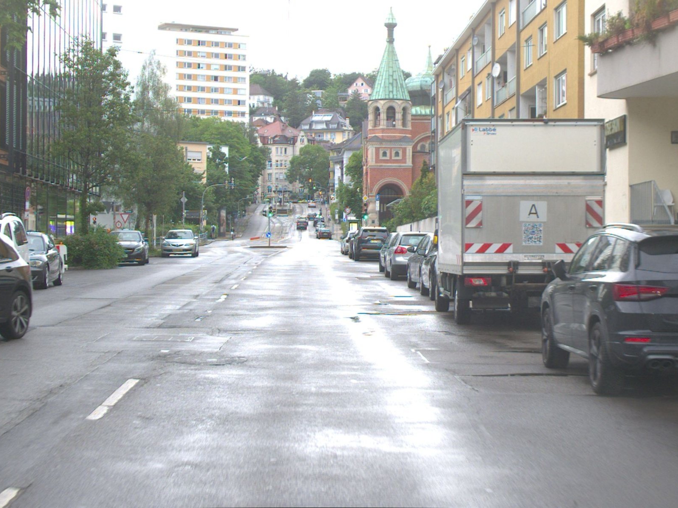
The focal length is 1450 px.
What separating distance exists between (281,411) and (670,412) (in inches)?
133

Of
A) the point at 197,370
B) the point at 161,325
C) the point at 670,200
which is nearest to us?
the point at 197,370

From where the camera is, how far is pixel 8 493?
8345mm

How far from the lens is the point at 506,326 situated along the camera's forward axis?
71.9 ft

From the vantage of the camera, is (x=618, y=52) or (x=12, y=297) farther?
(x=618, y=52)

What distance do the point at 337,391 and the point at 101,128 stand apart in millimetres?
41416

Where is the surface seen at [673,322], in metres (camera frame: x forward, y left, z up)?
(12.94, -2.97, -0.60)

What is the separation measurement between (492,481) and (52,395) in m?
5.23

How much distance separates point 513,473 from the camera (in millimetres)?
9129

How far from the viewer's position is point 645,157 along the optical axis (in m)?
33.6

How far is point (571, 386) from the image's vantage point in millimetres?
14331

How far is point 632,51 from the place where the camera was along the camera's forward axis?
3191 cm

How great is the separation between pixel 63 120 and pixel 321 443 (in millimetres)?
54844

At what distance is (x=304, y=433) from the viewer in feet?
35.2

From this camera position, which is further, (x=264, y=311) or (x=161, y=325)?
(x=264, y=311)

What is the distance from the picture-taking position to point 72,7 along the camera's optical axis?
3761 cm

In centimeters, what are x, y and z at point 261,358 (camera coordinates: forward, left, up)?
(1636, 87, -117)

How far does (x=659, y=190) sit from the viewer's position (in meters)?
33.4

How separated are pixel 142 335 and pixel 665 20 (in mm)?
14993

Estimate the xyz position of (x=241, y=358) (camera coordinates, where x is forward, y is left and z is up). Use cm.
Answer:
(1645, 110, -118)

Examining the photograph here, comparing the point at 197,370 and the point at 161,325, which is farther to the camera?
the point at 161,325

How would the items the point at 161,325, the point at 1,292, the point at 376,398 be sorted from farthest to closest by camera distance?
the point at 161,325 > the point at 1,292 > the point at 376,398

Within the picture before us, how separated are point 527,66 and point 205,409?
6546 centimetres
